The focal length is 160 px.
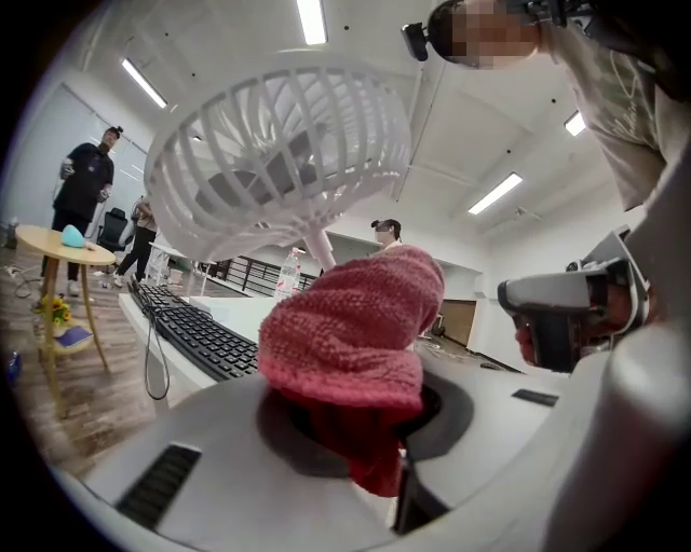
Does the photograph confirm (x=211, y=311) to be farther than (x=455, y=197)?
No

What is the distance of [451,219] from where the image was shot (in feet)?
12.04

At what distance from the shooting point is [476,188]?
2.40 meters

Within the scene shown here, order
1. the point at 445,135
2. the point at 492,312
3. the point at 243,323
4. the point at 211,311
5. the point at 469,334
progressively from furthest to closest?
the point at 469,334 > the point at 492,312 > the point at 445,135 > the point at 243,323 > the point at 211,311

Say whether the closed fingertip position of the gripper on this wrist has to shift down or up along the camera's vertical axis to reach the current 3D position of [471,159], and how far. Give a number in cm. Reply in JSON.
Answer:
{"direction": "up", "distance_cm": 185.6}

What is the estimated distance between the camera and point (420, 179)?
290.9cm

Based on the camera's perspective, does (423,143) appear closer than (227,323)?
No

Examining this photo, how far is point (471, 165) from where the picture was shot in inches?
85.04

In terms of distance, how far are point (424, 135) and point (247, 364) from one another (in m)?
2.93

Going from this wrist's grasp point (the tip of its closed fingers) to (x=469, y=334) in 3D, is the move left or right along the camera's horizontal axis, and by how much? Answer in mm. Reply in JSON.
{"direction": "right", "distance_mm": 2860}

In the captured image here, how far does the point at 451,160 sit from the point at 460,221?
6.187ft

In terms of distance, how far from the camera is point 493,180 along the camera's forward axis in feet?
7.05

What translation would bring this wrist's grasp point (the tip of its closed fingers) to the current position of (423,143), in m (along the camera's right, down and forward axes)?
(0.996, -1.988, 1.942)

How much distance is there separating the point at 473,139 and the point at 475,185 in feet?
3.27

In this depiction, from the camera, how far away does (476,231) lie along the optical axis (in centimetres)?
367.1

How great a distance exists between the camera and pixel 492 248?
3.39 m

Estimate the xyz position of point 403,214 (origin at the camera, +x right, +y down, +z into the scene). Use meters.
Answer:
(1.071, -1.316, 3.740)

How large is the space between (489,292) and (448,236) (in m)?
1.70

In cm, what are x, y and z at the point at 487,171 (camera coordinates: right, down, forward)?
(222.2, -167.3, 211.4)

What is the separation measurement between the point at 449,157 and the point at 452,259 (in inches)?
89.07

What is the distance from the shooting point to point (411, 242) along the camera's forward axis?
11.970 ft

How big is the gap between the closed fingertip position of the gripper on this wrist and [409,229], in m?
3.90

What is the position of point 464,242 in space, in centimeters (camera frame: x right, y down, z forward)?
(265.4, -66.2, 363.4)

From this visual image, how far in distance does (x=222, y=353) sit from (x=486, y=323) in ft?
14.68

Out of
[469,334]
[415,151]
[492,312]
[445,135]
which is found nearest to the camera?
[445,135]

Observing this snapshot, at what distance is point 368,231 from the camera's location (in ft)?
12.10
